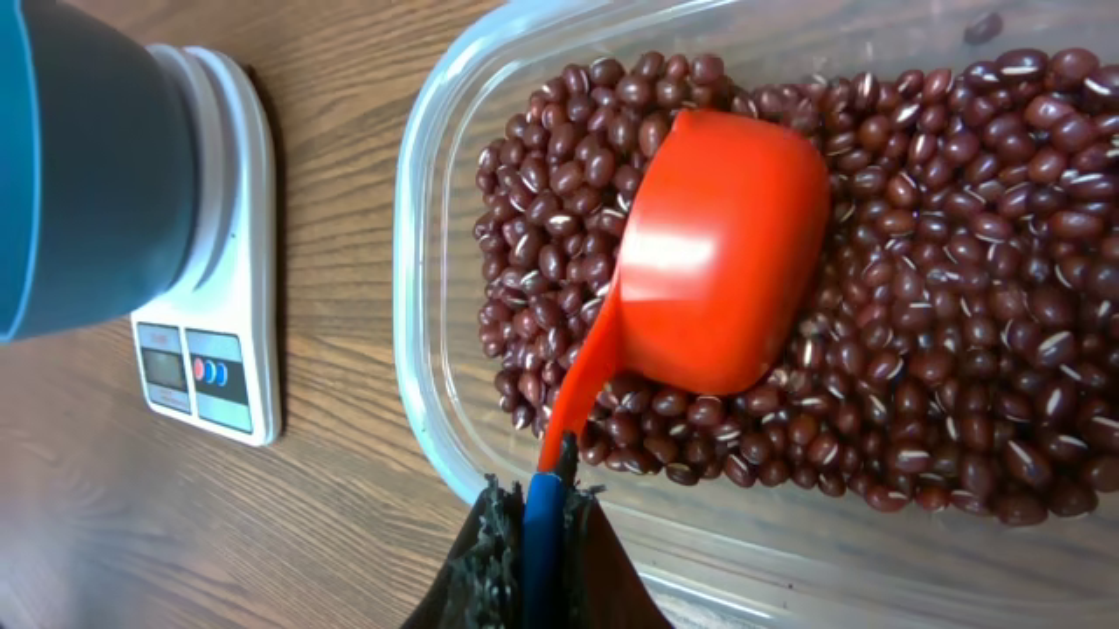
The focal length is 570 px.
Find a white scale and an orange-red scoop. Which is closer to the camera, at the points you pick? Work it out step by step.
White scale: at (203, 329), depth: about 31.8 cm
Orange-red scoop: at (728, 215), depth: about 10.4 cm
Compare the depths: 10.4 < 31.8
Answer: orange-red scoop
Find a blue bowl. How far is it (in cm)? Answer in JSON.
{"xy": [98, 168], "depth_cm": 22.9}
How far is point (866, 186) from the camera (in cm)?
11.4
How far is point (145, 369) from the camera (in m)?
0.375
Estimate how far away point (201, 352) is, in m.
0.322
